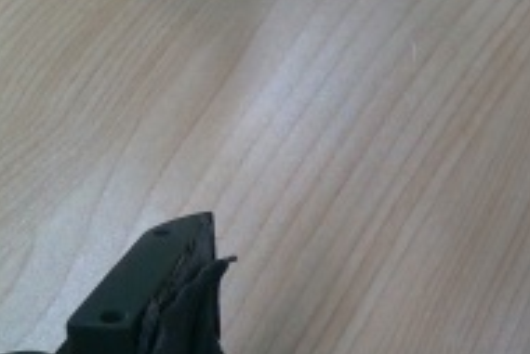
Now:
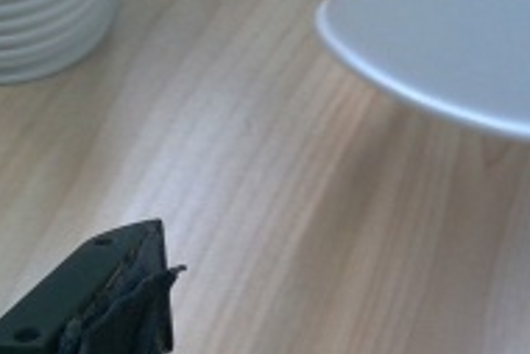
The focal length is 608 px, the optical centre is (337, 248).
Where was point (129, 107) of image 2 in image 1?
[291, 8]
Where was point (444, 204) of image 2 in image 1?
out of view
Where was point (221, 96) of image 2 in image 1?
[384, 11]
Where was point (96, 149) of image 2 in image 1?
[254, 46]
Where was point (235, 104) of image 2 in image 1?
[397, 22]
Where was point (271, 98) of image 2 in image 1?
[435, 22]
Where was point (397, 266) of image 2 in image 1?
out of view
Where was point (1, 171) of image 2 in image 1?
[160, 54]
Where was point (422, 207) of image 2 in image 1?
out of view
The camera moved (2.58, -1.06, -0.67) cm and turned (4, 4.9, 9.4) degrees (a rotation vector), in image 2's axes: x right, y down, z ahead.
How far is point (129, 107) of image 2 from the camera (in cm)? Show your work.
Match in image 1: (291, 8)
Lens distortion: small
Without the rotation = (291, 8) rotated by (-4, -4.9, -9.4) degrees = (205, 68)
Parallax in x = 205 - 129 = 76 px
Pixels from centre = 205 - 337 = -132 px
Depth = (focal length * move right - pixels from centre * move ahead) / parallax = (608 * 2.58 - (-132) * (-0.67)) / 76 = (1568.64 - 88.44) / 76 = 1480.2 / 76 = 19.5 cm
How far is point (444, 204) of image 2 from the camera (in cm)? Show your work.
Match in image 1: out of view, so can't triangulate
Depth by eye ~ 20.3 cm
